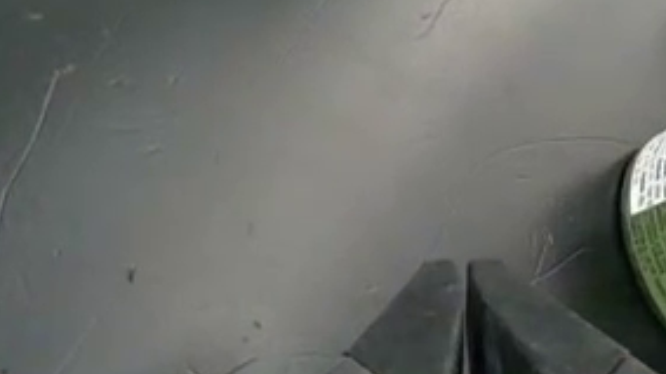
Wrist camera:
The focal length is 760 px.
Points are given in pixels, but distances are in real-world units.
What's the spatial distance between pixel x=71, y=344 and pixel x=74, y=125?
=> 2 inches
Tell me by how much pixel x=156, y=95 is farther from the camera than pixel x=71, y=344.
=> 1 inch
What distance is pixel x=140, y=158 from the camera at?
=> 7 inches
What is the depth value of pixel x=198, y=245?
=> 7 inches
